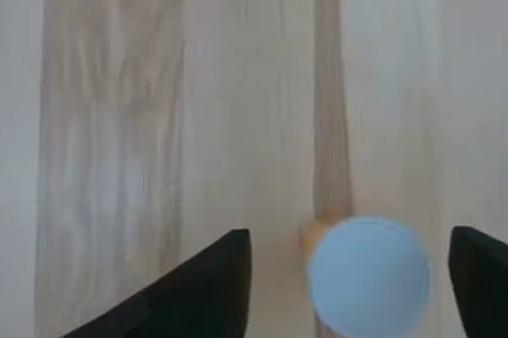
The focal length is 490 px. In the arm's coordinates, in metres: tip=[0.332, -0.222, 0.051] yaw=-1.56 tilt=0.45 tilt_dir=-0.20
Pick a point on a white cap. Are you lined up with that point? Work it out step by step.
White cap: at (372, 281)
Going straight down, the gripper lands at: (350, 250)
Gap right in the image ~ 0.004 m
Gap up in the image ~ -0.006 m
Image right, in the arm's axes = (cos(yaw), sin(yaw)) = (cos(-1.56), sin(-1.56)) = (0.011, -1.000)
Image up, in the arm's axes = (-sin(yaw), cos(yaw)) = (1.000, 0.011)
Move = gap right * image right + gap up * image up = 0.004 * (0.011, -1.000) + (-0.006) * (1.000, 0.011) = (-0.006, -0.004) m
Goal = tip + move = (0.332, -0.222) + (-0.006, -0.004) = (0.326, -0.226) m
Distance to move = sqrt((-0.006)**2 + (-0.004)**2) = 0.007 m
Lined up (within 0.02 m)? 0.007 < 0.02, so yes
